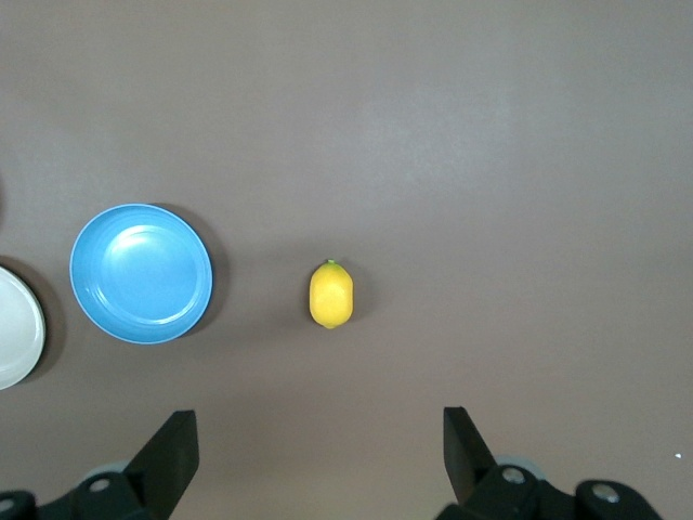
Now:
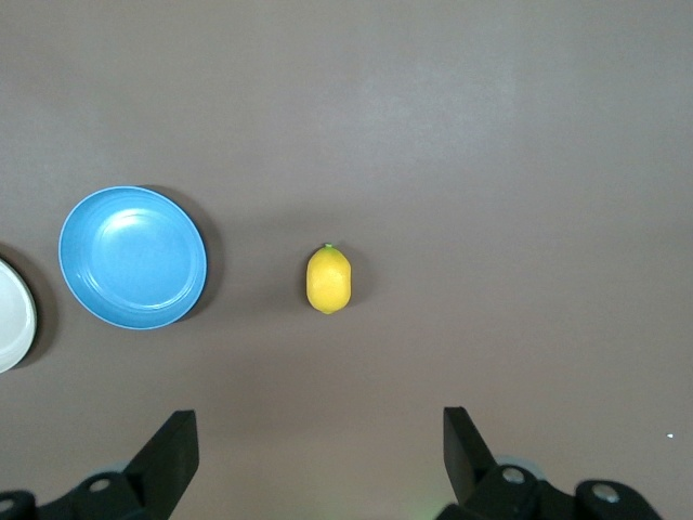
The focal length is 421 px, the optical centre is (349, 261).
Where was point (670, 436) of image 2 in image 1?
[678, 456]
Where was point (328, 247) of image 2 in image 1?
[331, 263]
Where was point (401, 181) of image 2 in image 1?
[401, 199]
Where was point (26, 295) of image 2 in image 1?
[36, 310]
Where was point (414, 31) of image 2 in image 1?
[412, 58]
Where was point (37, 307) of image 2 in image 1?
[46, 321]
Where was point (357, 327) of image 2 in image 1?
[359, 342]
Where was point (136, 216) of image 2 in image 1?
[146, 232]
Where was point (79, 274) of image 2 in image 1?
[89, 290]
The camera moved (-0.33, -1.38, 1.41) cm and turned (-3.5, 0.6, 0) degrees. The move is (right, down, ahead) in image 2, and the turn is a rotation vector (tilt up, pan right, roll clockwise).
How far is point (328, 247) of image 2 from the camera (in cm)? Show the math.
Match in image 1: (331, 263)
Lens distortion: small
With the camera's turn undone = (331, 263) rotated by (3.5, -0.6, 0) degrees = (327, 237)
Shift in y = 237 − 247 = -10 px
Pixels from centre = 237 − 261 = -24 px
Depth = (focal length × move down − pixels from centre × move ahead) / shift = (421 × (-1.38) − (-24) × 1.41) / (-10) = (-580.98 − (-33.84)) / (-10) = -547.14 / (-10) = 54.7 cm
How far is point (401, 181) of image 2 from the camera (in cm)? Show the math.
Match in image 1: (401, 199)
Lens distortion: small
With the camera's turn undone = (401, 199) rotated by (3.5, -0.6, 0) degrees = (397, 173)
Shift in y = 173 − 181 = -8 px, too small to triangulate
Estimated depth ≈ 55.8 cm
